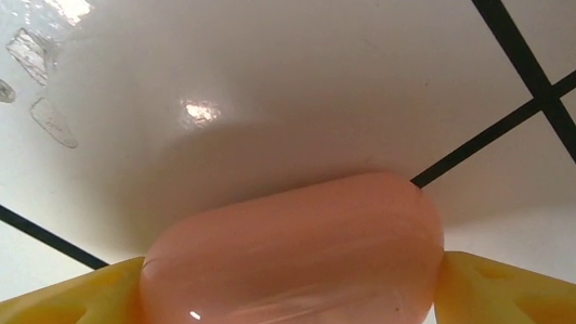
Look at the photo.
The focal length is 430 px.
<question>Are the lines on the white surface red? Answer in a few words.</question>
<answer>No, they're black.</answer>
<question>What distance lies between the peach charging case at (299, 250) and the tips of the gripper? A rough figure will do. Answer in a sentence.</question>
<answer>The gap from the gripper tips to the peach charging case at (299, 250) is around 2 cm.</answer>
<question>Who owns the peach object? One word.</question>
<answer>Unknown</answer>
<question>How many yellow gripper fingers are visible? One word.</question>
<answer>Two</answer>
